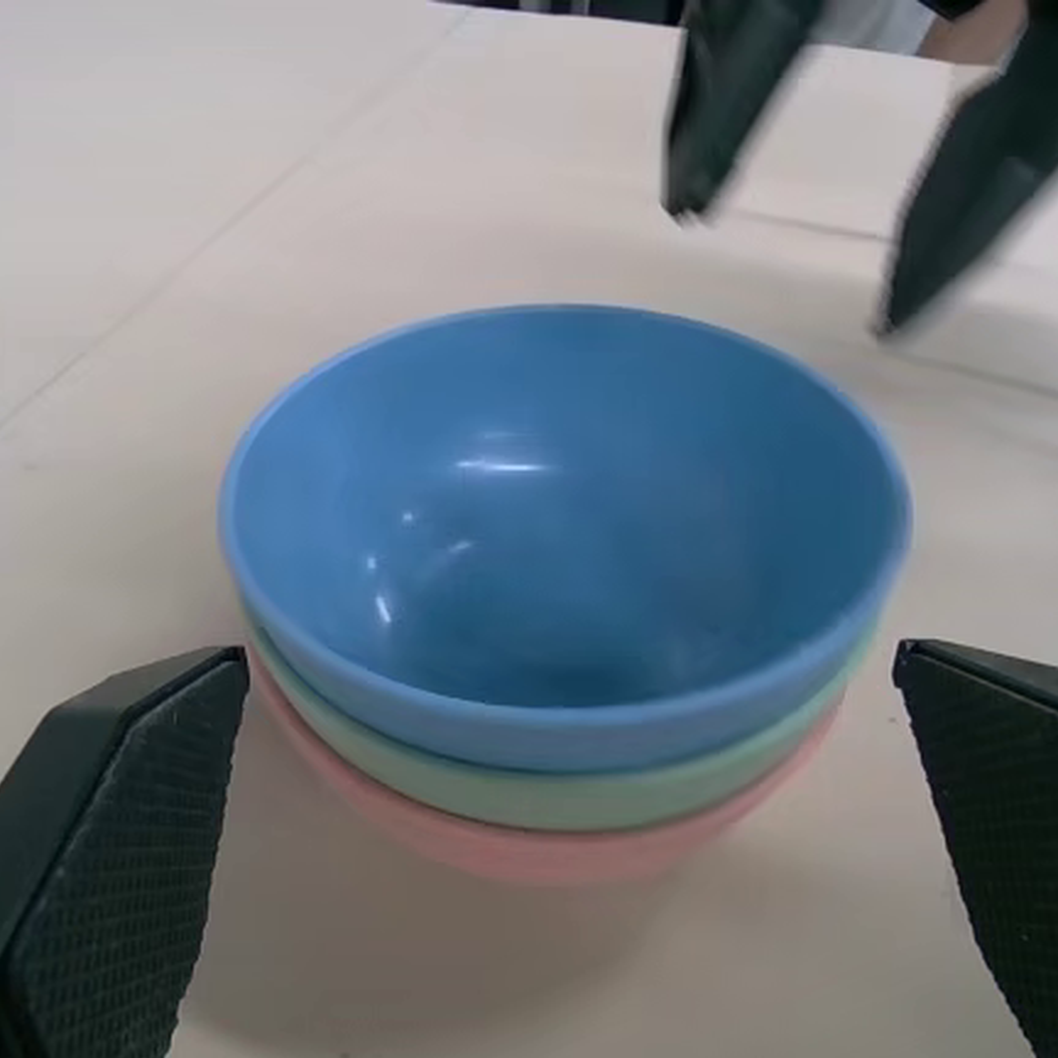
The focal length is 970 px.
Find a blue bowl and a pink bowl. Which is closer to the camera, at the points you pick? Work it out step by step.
Blue bowl: at (566, 527), depth ~ 24.4 cm
Pink bowl: at (537, 846), depth ~ 16.6 cm
Depths: 16.6 < 24.4
Answer: pink bowl
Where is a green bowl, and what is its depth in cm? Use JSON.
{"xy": [682, 780], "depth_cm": 15.8}
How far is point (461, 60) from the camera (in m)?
0.561
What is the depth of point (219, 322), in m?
0.364
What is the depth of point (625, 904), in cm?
19.6
